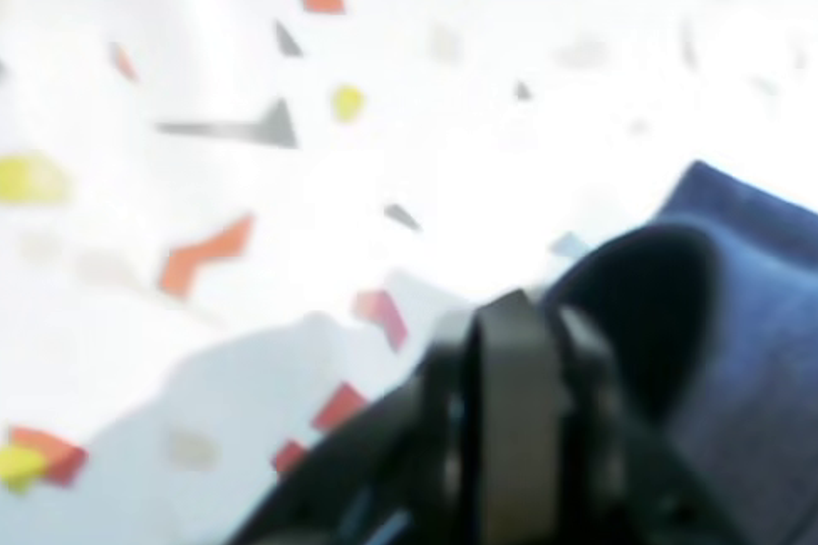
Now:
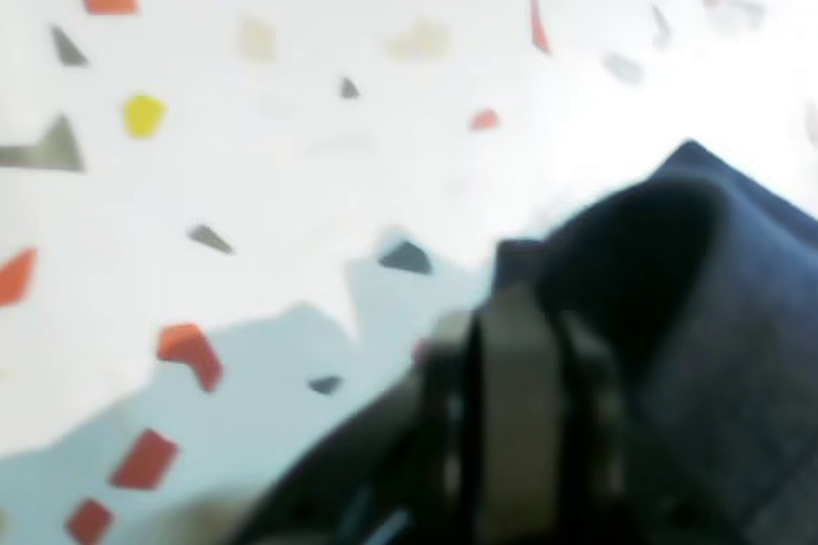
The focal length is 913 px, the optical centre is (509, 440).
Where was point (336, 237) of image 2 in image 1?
[507, 222]
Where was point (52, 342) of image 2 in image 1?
[265, 297]
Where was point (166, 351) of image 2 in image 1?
[361, 312]
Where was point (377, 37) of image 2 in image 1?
[548, 47]
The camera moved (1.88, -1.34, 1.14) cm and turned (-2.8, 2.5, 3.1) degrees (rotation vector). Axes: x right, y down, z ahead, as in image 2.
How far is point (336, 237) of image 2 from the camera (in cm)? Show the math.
Same point in image 1: (507, 222)
Lens distortion: small
Without the rotation = (507, 222) rotated by (2.8, -2.5, -3.1) degrees = (454, 175)
Shift in x = 454 - 336 = 118 px
Pixels from centre = 454 - 509 = -55 px
Depth = (focal length * move right - pixels from centre * move ahead) / shift = (913 * 1.88 - (-55) * 1.14) / 118 = (1716.44 - (-62.7)) / 118 = 1779.14 / 118 = 15.1 cm
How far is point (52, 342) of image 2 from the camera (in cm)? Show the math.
Same point in image 1: (265, 297)
Lens distortion: small
Without the rotation = (265, 297) rotated by (2.8, -2.5, -3.1) degrees = (211, 264)
Shift in x = 211 - 52 = 159 px
Pixels from centre = 211 - 509 = -298 px
Depth = (focal length * move right - pixels from centre * move ahead) / shift = (913 * 1.88 - (-298) * 1.14) / 159 = (1716.44 - (-339.72)) / 159 = 2056.16 / 159 = 12.9 cm
